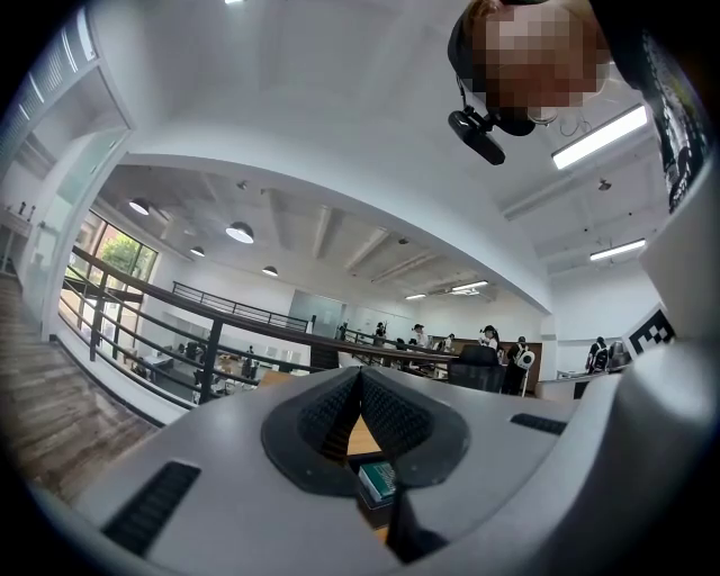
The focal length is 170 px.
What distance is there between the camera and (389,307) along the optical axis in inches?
259.37

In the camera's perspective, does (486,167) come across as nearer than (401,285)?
Yes

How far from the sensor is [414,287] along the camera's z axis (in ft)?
21.85

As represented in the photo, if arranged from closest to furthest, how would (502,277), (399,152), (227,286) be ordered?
(399,152) < (502,277) < (227,286)

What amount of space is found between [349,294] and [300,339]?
5421 millimetres

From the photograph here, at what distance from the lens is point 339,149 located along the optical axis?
1445 mm

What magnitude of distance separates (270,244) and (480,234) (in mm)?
6220

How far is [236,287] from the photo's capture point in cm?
528.1

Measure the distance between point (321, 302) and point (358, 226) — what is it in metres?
3.31

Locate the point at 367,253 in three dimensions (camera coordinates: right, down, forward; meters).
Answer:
(0.266, -1.009, 5.249)

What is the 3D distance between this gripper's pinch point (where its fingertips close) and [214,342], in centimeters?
126.5

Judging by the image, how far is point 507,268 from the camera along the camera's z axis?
2.10 meters

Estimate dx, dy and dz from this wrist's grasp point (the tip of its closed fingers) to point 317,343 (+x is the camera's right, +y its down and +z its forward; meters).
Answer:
(-0.294, 0.352, 1.024)

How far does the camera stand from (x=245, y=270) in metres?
5.42

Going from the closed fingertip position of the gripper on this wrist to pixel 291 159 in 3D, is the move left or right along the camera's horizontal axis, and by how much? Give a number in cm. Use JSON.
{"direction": "left", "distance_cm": 60.1}

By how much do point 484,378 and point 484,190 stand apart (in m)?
2.86

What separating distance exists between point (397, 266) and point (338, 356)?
391.2 centimetres

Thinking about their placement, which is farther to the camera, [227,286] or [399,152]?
[227,286]

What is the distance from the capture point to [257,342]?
5.10 metres

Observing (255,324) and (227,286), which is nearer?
(255,324)

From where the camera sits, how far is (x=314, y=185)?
4.173ft

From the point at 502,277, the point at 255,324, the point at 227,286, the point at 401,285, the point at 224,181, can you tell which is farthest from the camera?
the point at 401,285

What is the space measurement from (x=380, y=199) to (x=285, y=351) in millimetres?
5670

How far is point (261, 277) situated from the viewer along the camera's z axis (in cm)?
565.2

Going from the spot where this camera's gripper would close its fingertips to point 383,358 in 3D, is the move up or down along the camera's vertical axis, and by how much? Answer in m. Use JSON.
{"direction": "down", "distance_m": 0.523}

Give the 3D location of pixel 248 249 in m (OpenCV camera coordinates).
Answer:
(-3.972, -1.318, 5.404)

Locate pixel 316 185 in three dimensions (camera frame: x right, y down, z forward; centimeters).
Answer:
(-34.9, -83.9, 126.9)
